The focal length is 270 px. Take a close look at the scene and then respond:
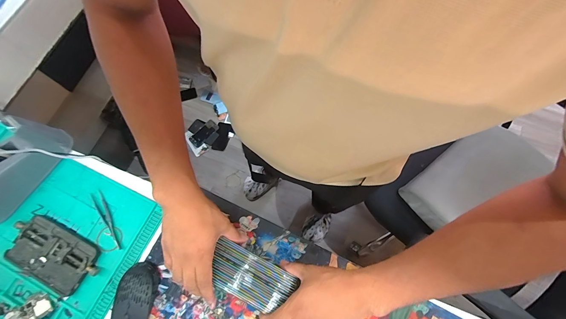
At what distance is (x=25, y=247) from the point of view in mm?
486

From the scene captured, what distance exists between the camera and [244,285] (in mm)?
405

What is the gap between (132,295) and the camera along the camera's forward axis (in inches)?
17.46

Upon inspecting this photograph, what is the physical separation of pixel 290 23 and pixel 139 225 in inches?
19.20

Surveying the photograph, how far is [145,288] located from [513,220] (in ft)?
1.688

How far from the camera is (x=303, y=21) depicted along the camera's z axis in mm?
159

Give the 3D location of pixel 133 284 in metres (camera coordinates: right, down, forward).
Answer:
(-0.251, 0.209, 0.449)

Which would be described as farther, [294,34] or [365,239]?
[365,239]

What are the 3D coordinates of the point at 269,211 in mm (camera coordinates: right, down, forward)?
(-63, 245, 1255)

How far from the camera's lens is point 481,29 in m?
0.130

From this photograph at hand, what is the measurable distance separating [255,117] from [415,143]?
0.155 m

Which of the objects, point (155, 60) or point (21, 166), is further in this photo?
point (21, 166)

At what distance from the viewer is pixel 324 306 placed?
1.134ft

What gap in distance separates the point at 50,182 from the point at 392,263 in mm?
643

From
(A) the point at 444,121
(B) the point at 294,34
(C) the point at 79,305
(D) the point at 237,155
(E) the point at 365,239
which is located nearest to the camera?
(B) the point at 294,34

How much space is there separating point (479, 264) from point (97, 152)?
154.3 centimetres

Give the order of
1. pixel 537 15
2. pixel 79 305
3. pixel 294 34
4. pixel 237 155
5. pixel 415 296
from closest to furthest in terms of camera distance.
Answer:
pixel 537 15
pixel 294 34
pixel 415 296
pixel 79 305
pixel 237 155

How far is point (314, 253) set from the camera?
485 mm

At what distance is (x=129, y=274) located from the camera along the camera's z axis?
45.8 centimetres

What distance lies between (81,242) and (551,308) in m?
0.907

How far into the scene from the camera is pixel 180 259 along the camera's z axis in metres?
0.381

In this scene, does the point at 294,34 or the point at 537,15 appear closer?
the point at 537,15

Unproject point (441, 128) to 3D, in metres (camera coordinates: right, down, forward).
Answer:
(0.119, -0.024, 0.202)
